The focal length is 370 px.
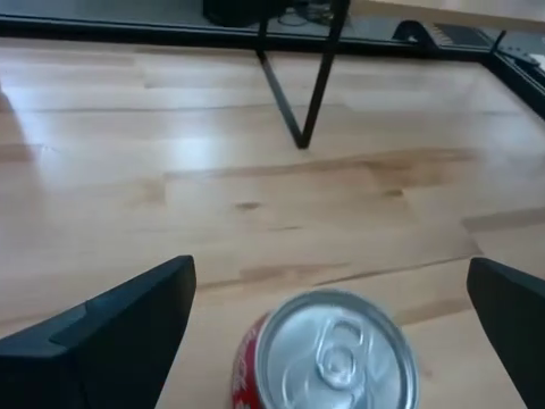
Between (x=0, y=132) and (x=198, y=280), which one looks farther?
(x=0, y=132)

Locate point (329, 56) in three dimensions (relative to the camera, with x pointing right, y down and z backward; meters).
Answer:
(0.049, -0.126, -0.310)

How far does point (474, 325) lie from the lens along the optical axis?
273 mm

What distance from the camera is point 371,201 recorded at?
0.350 m

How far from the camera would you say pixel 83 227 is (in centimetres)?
29.7

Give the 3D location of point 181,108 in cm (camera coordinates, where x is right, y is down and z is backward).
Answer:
(-9.8, -10.4, -40.8)

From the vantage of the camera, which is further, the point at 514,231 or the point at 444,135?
the point at 444,135

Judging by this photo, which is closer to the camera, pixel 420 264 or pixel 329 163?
pixel 420 264

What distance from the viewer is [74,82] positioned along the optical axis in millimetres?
416

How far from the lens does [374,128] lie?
1.418 ft

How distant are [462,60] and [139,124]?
53.4 centimetres

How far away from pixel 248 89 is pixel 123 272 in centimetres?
26.9

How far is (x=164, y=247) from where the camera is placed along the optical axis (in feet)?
0.952

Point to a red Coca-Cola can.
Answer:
[325,355]

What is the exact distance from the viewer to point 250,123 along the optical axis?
1.333 ft

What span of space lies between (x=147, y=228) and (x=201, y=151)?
103 millimetres

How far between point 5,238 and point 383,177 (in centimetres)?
33.0

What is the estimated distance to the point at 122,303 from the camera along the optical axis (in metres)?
0.074
